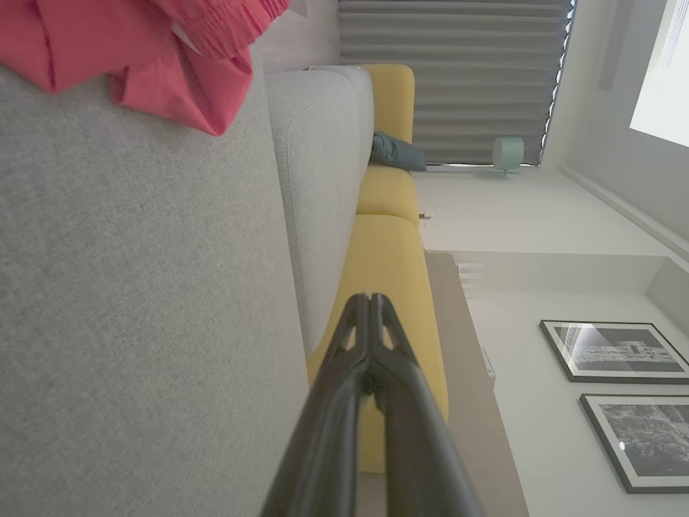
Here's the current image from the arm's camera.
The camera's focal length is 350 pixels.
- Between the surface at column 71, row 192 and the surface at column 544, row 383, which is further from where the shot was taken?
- Between the surface at column 71, row 192 and the surface at column 544, row 383, the one that lies farther from the camera is the surface at column 544, row 383.
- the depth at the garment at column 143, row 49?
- The garment at column 143, row 49 sits 150 mm from the camera.
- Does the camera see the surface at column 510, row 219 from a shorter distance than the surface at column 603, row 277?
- no
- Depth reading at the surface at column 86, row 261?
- The z-distance from the camera to the surface at column 86, row 261 is 150 mm.
